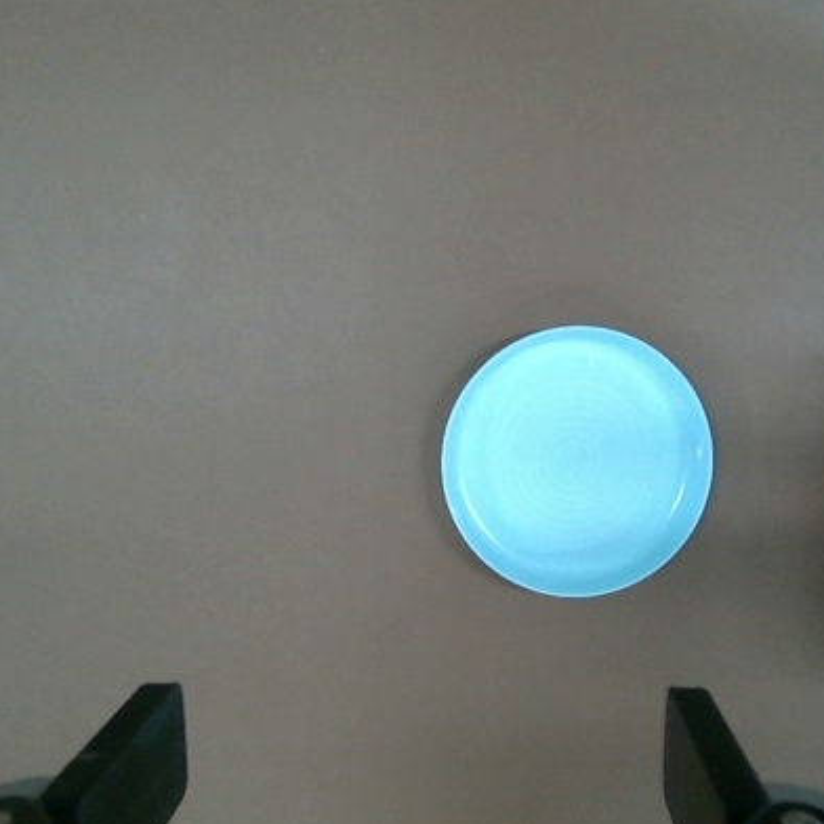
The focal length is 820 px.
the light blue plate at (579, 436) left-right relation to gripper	Right
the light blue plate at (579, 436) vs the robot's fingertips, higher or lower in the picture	Higher
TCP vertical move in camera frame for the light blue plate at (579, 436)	Up
